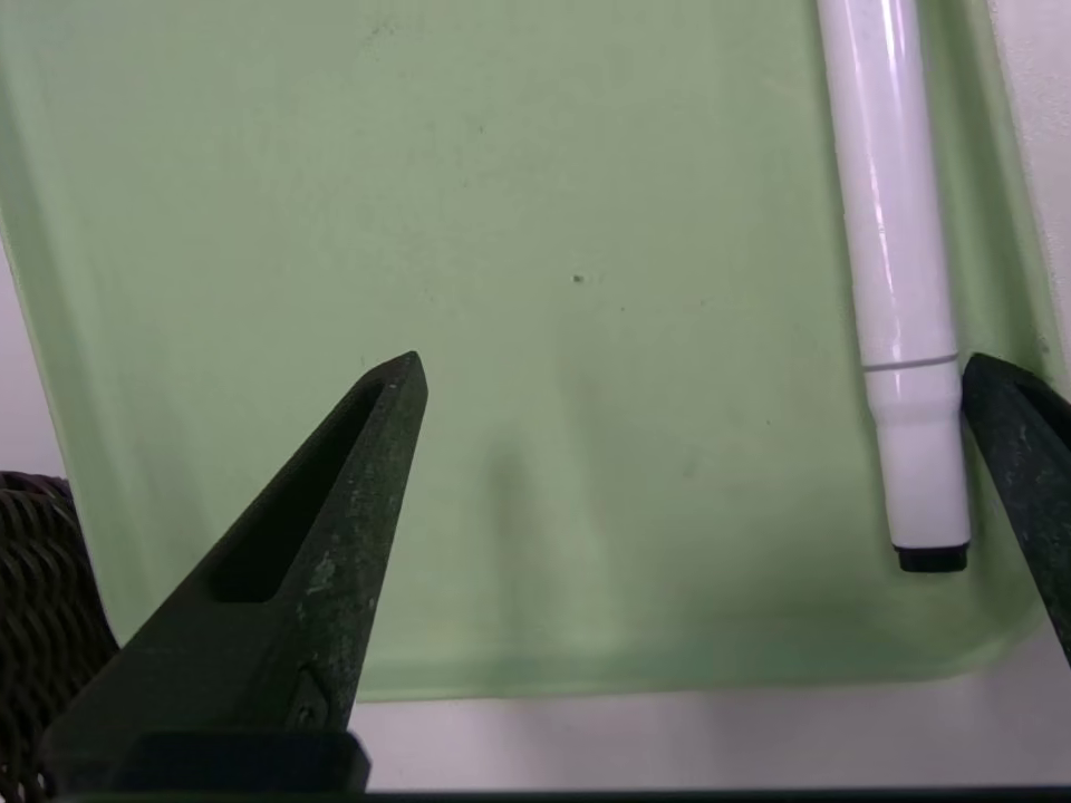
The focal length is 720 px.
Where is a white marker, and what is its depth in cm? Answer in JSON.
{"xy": [877, 199], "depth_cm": 12.4}
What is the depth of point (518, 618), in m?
0.173
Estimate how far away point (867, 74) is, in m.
0.122
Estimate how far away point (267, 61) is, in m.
0.182
